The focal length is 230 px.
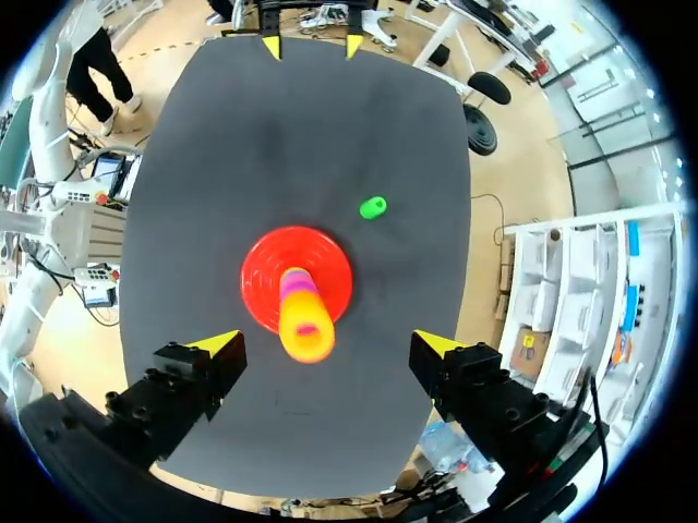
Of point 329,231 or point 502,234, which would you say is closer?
point 329,231

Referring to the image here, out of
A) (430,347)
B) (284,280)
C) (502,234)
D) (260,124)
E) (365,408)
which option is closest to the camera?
(430,347)

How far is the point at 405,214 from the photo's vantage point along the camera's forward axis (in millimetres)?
388

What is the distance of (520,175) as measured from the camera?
1346mm

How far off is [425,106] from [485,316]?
55.39 inches

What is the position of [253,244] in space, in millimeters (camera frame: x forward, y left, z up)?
(345, 129, 15)

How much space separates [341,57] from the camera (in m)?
0.374

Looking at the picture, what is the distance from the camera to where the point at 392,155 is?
387 mm

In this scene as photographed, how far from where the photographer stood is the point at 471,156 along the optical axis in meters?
1.270

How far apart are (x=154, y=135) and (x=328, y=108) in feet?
1.175

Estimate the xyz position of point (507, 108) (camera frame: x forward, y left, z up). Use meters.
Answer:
(1.358, -1.595, 1.360)

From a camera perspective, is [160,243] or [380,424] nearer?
[160,243]

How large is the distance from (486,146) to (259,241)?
1.159 meters

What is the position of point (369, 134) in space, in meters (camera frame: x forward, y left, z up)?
(0.381, -0.061, 0.221)

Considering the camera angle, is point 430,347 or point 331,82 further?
point 331,82

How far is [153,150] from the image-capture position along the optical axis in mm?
309

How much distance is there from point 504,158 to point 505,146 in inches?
5.31

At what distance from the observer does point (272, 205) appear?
35.1 centimetres

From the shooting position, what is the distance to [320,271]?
339 millimetres

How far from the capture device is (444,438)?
105.3cm

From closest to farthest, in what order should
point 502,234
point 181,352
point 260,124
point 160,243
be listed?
point 181,352 → point 160,243 → point 260,124 → point 502,234

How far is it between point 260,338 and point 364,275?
0.659 feet

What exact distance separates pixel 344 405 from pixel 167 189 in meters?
0.511
